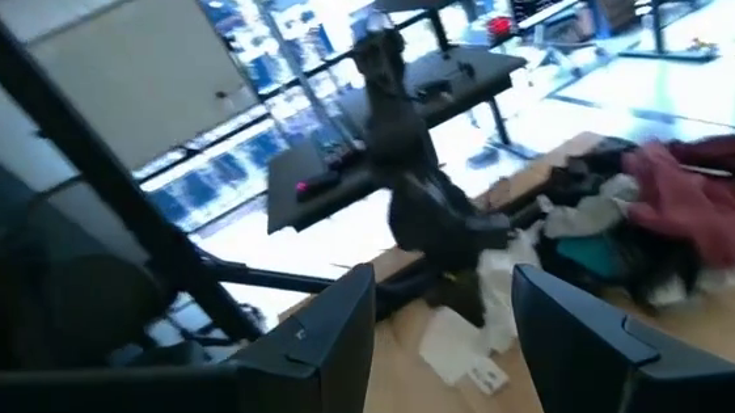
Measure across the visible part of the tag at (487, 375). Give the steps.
Real size ≈ 4.5 cm
Edges: (475, 363), (500, 388)
Size in pixels = √((500 − 475)² + (388 − 363)²) = 35 px
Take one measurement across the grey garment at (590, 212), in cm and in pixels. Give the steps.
Real size ≈ 13.6 cm
Edges: (546, 235), (637, 189)
Size in pixels = √((637 − 546)² + (235 − 189)²) = 102 px
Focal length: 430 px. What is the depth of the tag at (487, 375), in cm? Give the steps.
Distance = focal length × real size / size in pixels = 430 × 4.5 / 35 = 55.3 cm
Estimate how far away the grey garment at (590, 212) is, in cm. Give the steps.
Distance = focal length × real size / size in pixels = 430 × 13.6 / 102 = 57.3 cm
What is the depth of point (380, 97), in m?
0.532
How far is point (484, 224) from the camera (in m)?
0.517
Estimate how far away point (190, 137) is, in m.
2.816
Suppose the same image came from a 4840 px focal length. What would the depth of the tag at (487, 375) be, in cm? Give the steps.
Distance = focal length × real size / size in pixels = 4840 × 4.5 / 35 = 622.3 cm
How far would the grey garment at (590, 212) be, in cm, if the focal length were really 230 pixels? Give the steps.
Distance = focal length × real size / size in pixels = 230 × 13.6 / 102 = 30.7 cm
